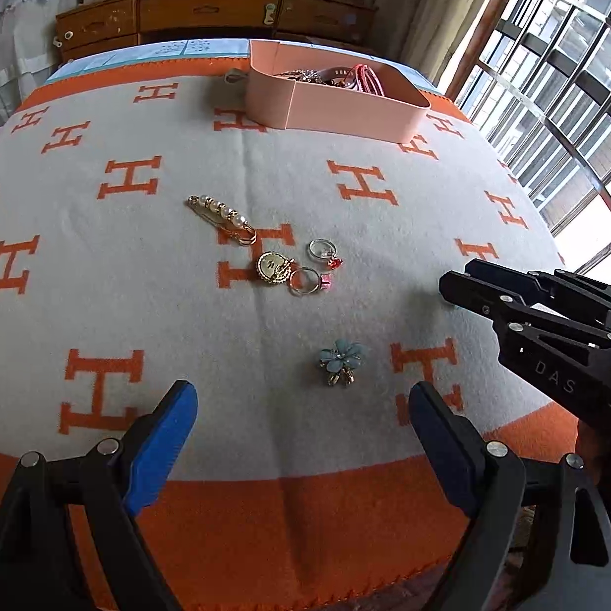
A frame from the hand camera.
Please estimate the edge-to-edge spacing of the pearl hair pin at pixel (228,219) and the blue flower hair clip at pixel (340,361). ~0.07 m
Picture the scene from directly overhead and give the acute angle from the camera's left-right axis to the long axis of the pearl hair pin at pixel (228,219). ~36°
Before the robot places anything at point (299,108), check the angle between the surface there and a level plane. ~89°
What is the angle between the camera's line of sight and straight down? ~28°
